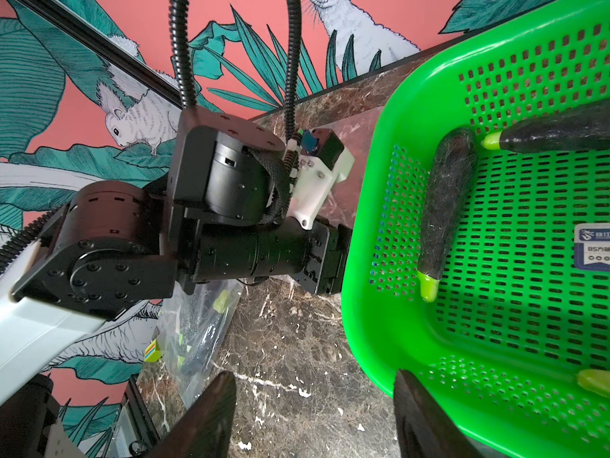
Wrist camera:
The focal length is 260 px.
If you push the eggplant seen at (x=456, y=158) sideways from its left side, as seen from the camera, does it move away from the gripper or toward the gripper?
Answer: away from the gripper
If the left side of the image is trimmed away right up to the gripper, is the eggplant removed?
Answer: no
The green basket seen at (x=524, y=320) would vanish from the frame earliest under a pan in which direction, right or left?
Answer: left
